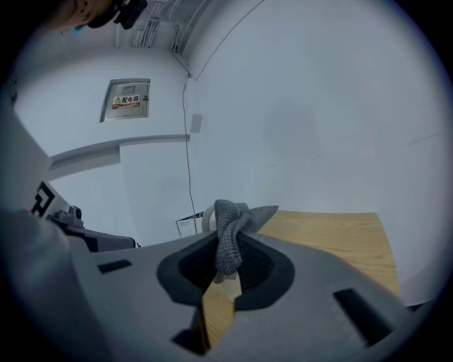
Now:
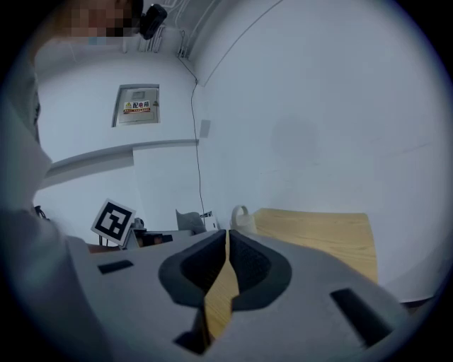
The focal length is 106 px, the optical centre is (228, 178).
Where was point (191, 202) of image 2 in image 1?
[181, 202]
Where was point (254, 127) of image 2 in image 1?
[247, 117]
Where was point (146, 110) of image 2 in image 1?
[136, 105]
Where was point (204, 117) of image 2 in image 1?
[196, 110]
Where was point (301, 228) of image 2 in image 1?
[303, 231]
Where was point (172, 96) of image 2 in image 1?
[163, 90]
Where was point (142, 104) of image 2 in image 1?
[132, 99]
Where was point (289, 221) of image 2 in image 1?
[289, 223]
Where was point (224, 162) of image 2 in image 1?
[216, 158]
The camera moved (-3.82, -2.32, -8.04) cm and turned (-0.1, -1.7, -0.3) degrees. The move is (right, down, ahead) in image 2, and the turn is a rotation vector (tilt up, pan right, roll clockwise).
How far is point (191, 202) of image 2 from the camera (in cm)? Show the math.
Same point in image 1: (181, 202)
Lens distortion: small
With the camera's turn undone = (181, 202) rotated by (0.1, 1.7, 0.3) degrees = (185, 201)
Shift in x = 185 - 191 = -6 px, too small to triangulate
Estimated depth ~ 103.2 cm
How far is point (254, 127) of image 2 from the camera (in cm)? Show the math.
Same point in image 1: (247, 117)
Lens distortion: too large to triangulate
Estimated depth ~ 64.4 cm
